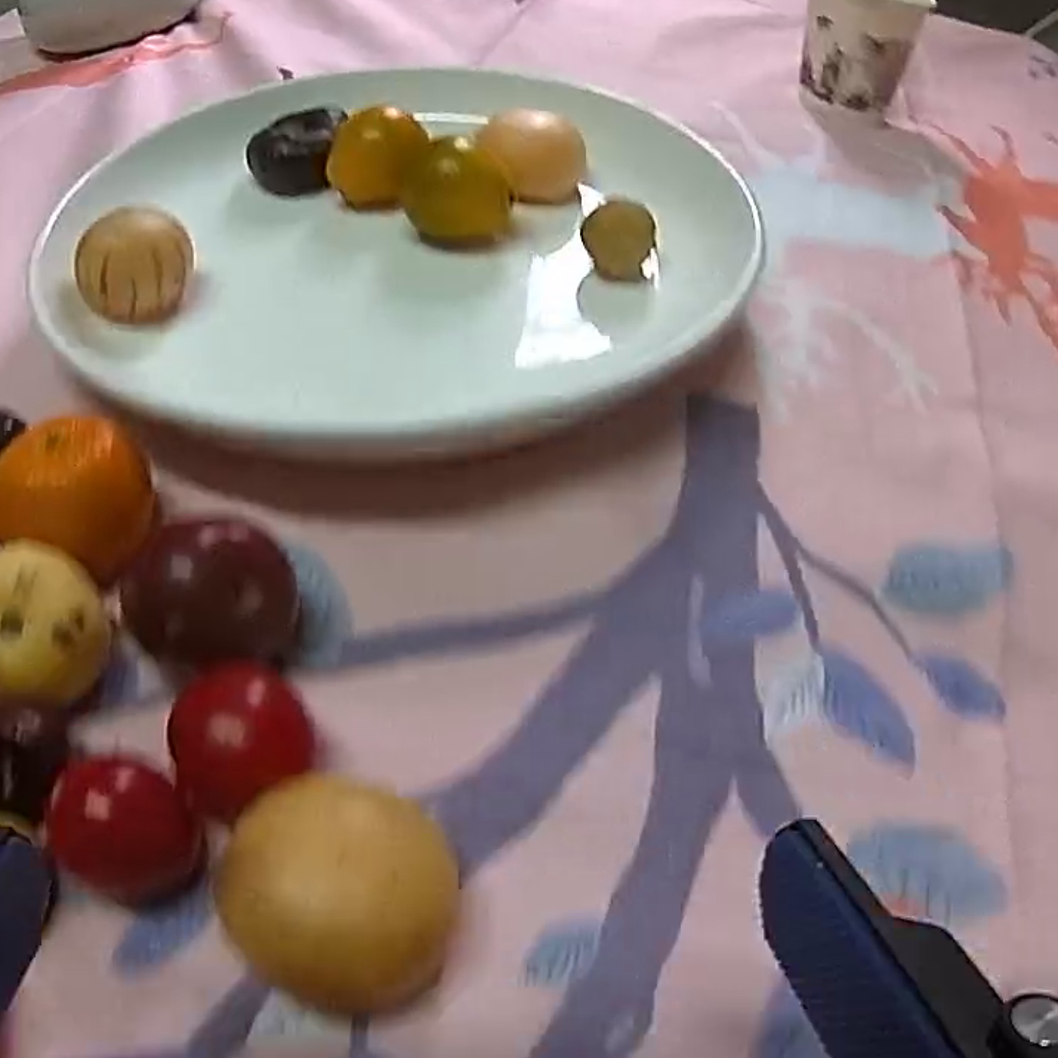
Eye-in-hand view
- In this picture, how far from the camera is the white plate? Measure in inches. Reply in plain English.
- Looks like 11.5 in.
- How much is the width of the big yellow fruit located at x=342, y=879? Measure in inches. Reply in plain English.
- That'd be about 1.7 in.
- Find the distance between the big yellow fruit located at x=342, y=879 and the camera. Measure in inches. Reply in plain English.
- Estimated at 6.0 in.
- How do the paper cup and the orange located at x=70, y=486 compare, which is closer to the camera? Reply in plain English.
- The orange is closest.
